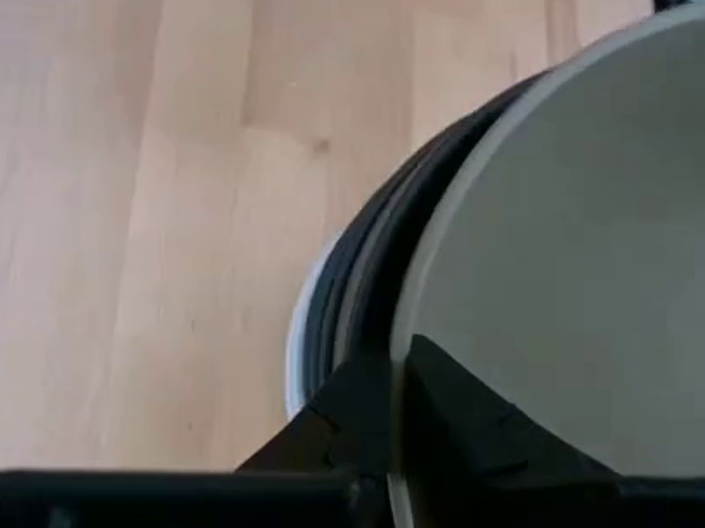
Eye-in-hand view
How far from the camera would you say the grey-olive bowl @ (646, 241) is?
140 mm
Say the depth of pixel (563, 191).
127 mm
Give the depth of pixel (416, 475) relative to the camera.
84 mm
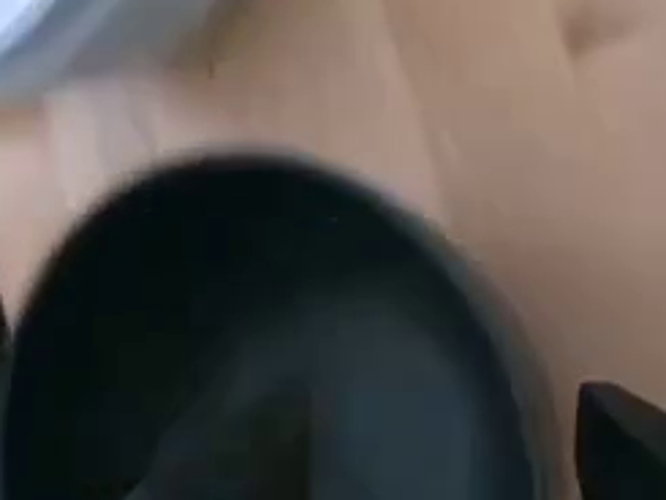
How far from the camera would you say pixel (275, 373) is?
259 mm
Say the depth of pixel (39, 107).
337 mm
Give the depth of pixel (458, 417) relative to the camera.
237 mm
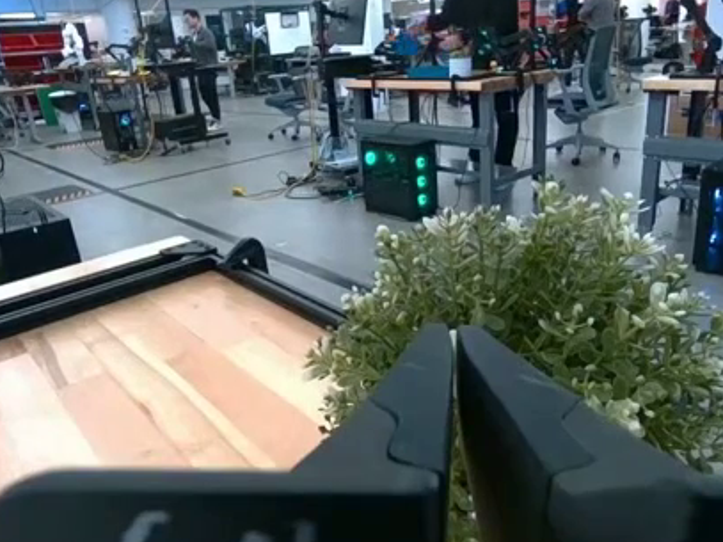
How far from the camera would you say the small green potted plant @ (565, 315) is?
207 mm
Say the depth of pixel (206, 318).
661 mm
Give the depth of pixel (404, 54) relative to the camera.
3984 mm
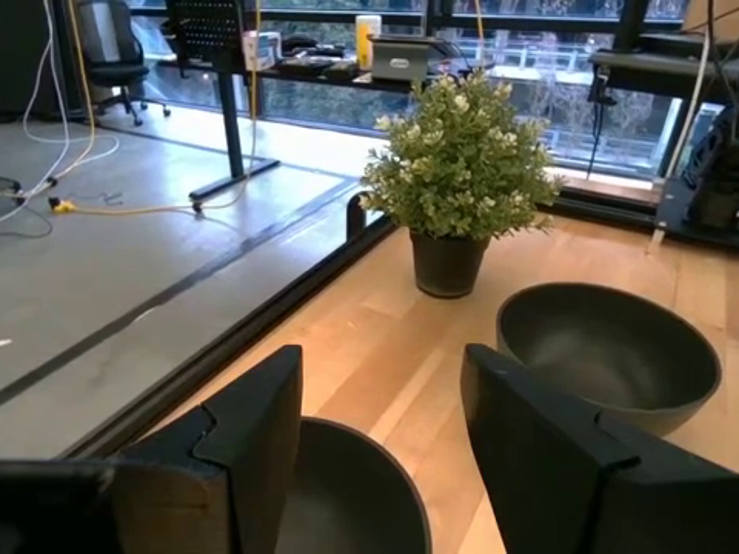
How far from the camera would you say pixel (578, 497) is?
64 mm
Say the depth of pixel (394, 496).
284 mm
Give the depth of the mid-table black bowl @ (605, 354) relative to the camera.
446 mm
